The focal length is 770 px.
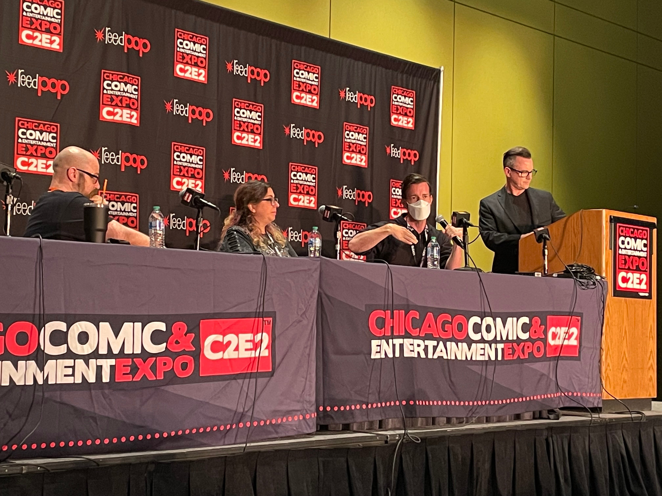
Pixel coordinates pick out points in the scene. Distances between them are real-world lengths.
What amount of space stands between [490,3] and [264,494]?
4.87 metres

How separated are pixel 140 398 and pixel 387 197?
3313 millimetres

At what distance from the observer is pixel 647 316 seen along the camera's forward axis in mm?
3961

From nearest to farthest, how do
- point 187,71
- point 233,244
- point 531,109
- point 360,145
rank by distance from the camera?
1. point 233,244
2. point 187,71
3. point 360,145
4. point 531,109

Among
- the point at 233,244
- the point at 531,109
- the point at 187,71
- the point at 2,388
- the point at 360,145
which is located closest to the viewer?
the point at 2,388

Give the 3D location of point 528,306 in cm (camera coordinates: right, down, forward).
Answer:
(88, 26, 341)

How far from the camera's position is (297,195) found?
4.91m

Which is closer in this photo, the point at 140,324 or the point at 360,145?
the point at 140,324

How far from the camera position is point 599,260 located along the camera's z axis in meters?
3.82

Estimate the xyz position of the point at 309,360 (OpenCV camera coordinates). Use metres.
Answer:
(-0.08, 0.40, 2.73)

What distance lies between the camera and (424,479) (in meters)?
3.00

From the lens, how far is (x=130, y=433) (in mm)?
2295

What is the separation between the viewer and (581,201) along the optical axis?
6.80 m

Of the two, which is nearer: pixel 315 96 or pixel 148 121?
pixel 148 121

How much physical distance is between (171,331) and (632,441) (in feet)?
8.01

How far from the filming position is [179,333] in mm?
2418

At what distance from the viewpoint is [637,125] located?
7297 millimetres

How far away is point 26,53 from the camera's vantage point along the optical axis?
3.83 metres

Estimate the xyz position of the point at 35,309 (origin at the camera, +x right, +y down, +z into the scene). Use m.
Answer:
(-0.83, 0.17, 2.15)

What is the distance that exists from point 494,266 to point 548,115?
261 cm

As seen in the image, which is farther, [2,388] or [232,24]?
[232,24]

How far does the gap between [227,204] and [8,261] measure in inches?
97.6

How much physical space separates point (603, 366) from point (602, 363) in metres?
0.02
